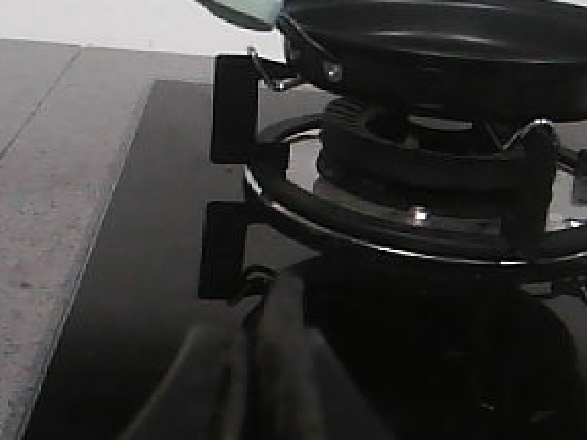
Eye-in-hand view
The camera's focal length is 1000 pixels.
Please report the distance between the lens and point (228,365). 11.2 centimeters.
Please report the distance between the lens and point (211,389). 10.5 centimeters.
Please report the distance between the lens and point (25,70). 64.4 centimeters.
